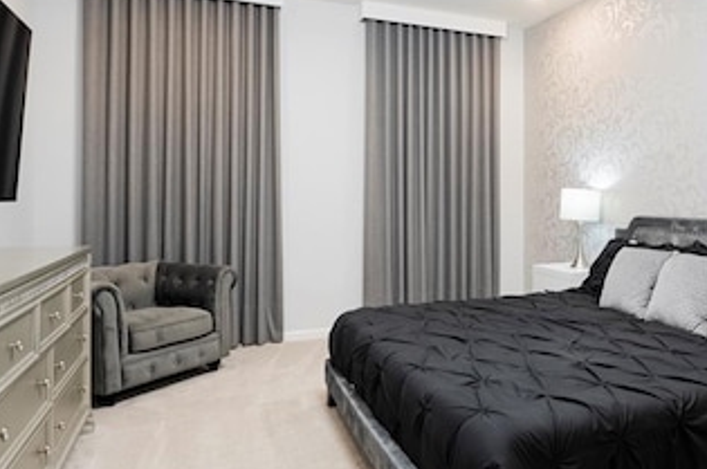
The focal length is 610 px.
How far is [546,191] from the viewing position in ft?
17.6

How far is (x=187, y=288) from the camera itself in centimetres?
446

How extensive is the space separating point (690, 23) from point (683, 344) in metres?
2.28

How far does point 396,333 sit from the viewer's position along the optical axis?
9.44ft

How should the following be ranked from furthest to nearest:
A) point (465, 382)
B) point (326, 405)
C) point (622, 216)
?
point (622, 216), point (326, 405), point (465, 382)

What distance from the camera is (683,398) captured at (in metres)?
1.85

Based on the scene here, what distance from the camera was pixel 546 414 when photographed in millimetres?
1768

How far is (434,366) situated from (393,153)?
3.17 meters

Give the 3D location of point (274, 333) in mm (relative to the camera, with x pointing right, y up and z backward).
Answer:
(-551, -758, -5070)

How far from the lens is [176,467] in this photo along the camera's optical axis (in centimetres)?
295

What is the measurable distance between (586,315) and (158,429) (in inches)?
89.2

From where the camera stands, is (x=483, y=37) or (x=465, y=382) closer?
(x=465, y=382)

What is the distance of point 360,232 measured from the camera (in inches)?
211

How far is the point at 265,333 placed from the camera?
506 centimetres

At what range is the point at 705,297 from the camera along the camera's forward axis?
2657 mm

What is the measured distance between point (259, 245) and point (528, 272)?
98.7 inches

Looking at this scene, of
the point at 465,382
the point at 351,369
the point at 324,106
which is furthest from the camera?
the point at 324,106

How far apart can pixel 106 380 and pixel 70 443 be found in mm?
721

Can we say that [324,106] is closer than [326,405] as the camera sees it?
No

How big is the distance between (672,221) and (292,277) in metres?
3.01

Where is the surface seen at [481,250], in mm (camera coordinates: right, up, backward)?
(1218, -141, -5543)

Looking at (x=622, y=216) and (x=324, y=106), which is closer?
(x=622, y=216)

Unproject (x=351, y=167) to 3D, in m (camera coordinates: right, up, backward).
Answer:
(0.03, 0.59, -5.29)
